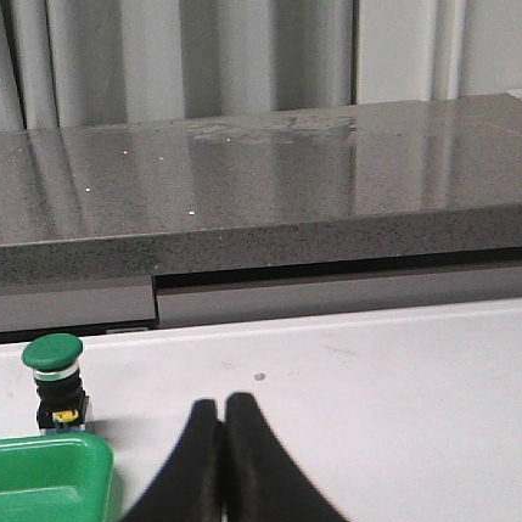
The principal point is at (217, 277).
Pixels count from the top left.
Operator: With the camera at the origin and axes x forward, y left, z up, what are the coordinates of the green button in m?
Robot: (0.383, 0.104, -0.047)
